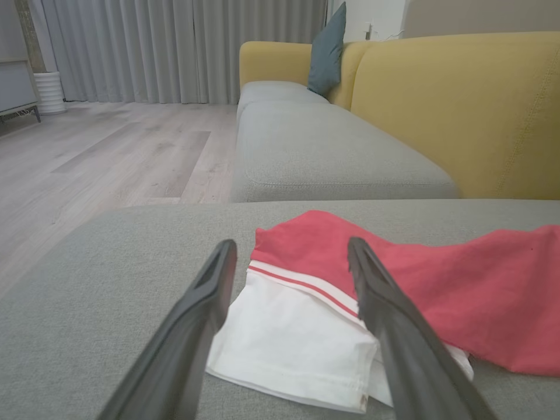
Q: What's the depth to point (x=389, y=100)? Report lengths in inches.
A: 45.0 in
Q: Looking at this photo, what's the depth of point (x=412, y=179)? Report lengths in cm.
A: 67.3 cm
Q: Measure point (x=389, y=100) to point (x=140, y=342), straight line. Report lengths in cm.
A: 119.9 cm
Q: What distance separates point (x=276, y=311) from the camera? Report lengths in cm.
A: 24.0 cm
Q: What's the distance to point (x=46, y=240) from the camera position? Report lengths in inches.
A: 38.4 in
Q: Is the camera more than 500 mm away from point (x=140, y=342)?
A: no
